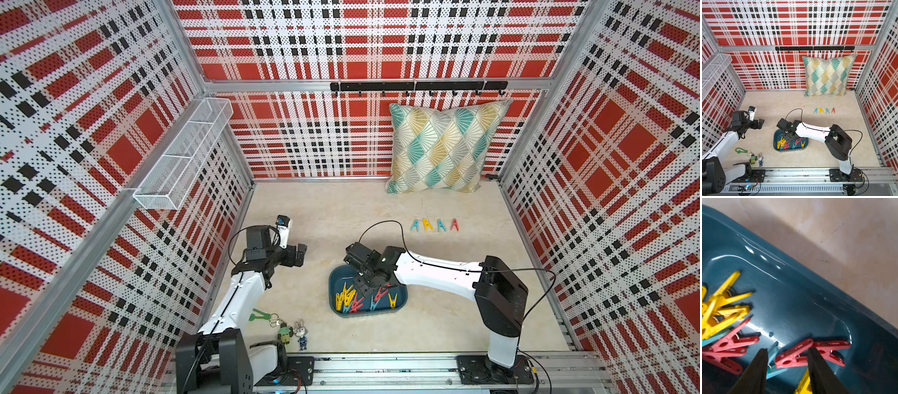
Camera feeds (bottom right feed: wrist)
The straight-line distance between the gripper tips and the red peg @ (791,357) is 53 millimetres.
